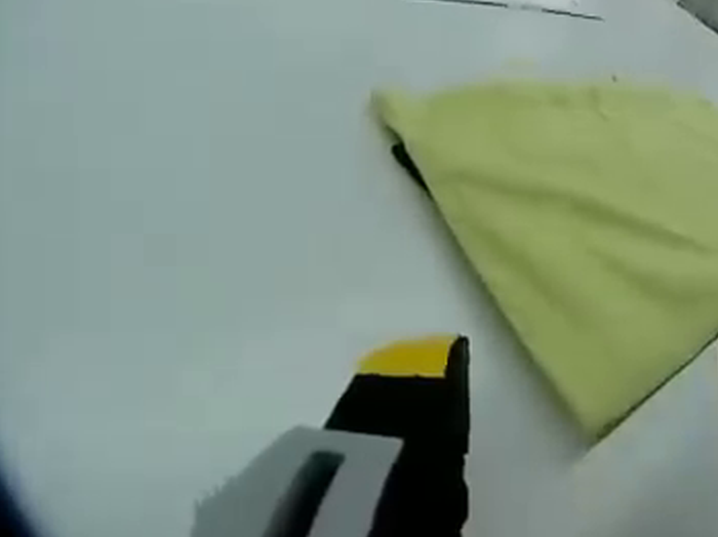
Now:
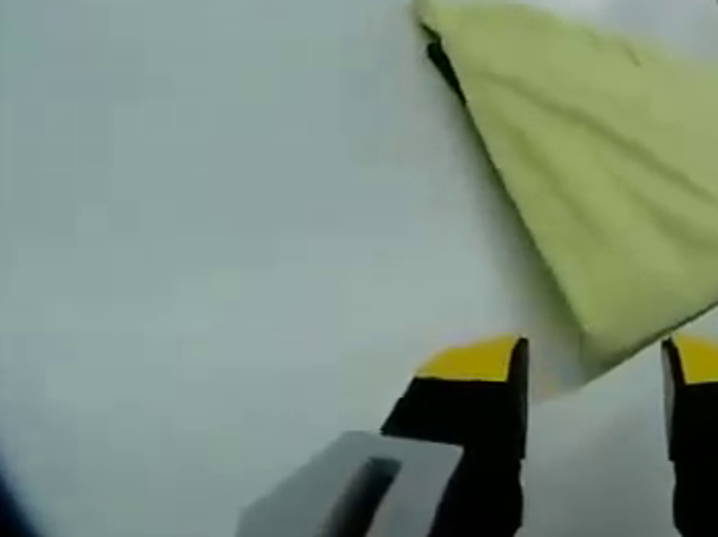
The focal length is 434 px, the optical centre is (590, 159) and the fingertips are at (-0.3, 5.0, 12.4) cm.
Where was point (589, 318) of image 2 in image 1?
[577, 399]
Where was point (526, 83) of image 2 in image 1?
[495, 172]
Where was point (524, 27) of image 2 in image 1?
[487, 105]
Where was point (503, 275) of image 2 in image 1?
[490, 371]
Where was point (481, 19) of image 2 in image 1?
[444, 108]
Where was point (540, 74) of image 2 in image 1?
[508, 156]
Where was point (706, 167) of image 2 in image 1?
[686, 210]
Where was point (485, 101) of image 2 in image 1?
[455, 198]
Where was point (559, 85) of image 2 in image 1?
[527, 162]
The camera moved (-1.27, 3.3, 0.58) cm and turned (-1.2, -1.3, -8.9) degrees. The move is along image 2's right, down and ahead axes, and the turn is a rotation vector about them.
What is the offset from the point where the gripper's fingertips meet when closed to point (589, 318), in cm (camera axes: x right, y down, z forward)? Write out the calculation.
In image 1: (577, 399)
Lens distortion: too large to triangulate
Depth by eye ≈ 14.8 cm
Right of the camera ≈ 0.0 cm
Down from the camera ≈ 5.7 cm
From the fingertips = (right, down, depth) − fingertips = (0.0, 5.7, 14.8) − (-0.3, 5.0, 12.4) = (0.3, 0.7, 2.4) cm
Would closing now pinch that exact spot? no
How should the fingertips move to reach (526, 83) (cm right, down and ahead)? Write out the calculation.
In image 1: (495, 172)
Lens distortion: small
Without the rotation = (495, 172) rotated by (1.2, 1.3, 8.9) degrees = (505, 149)
Disparity in y = 149 − 83 = 66 px
Pixels from centre = 149 − 159 = -10 px
Depth = (focal length × move down − pixels from centre × move ahead) / disparity = (434 × 3.3 − (-10) × 0.58) / 66 = (1432.2 − (-5.8)) / 66 = 1438 / 66 = 21.8 cm
Right of the camera = (x − centre x) × depth / focal length = (526 − 590) × 21.8 / 434 = -3.2 cm
Down from the camera = (y − centre y) × depth / focal length = (83 − 159) × 21.8 / 434 = -3.8 cm
From the fingertips = (right, down, depth) − fingertips = (-3.2, -3.8, 21.8) − (-0.3, 5.0, 12.4) = (-2.9, -8.8, 9.4) cm
Would closing now pinch that exact spot? no
